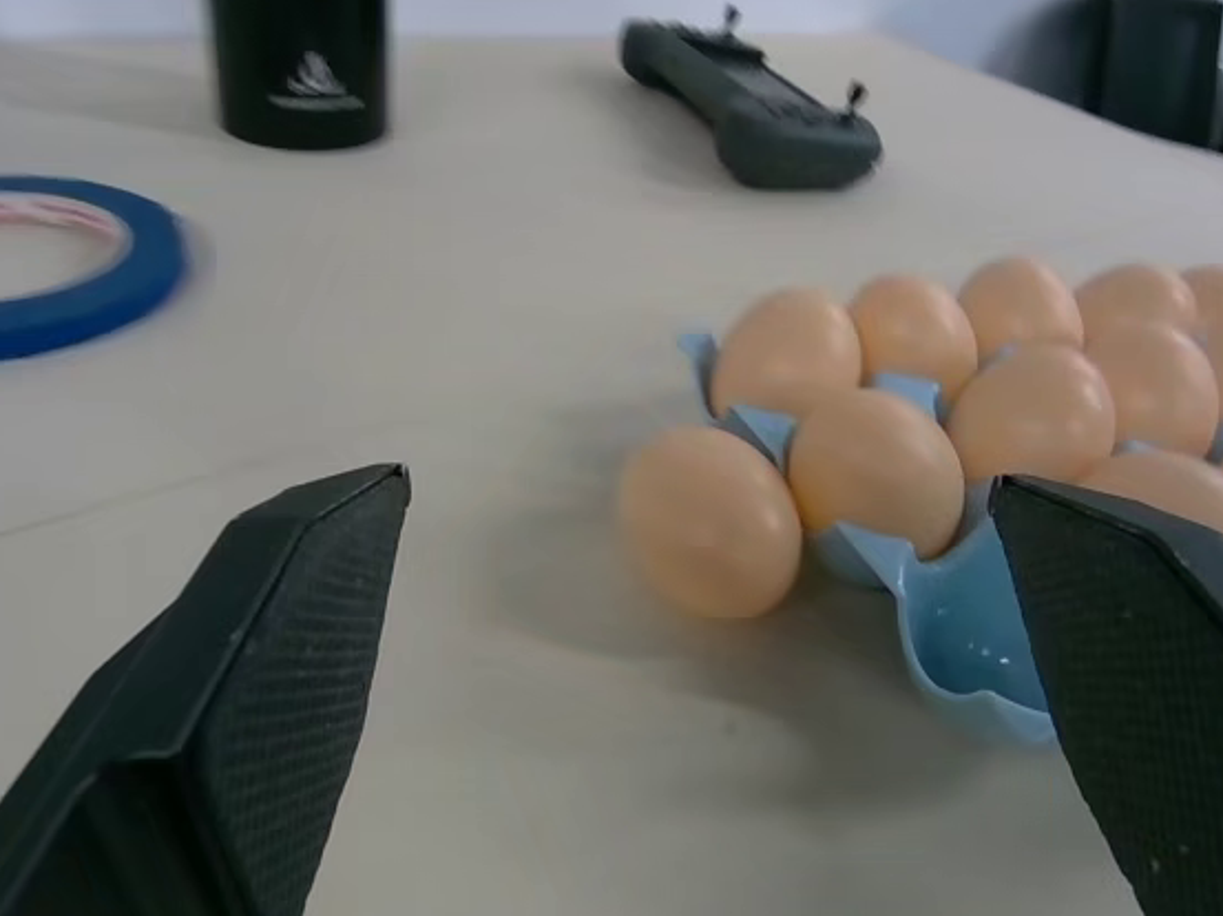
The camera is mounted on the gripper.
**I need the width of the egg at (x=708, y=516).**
3.8 cm

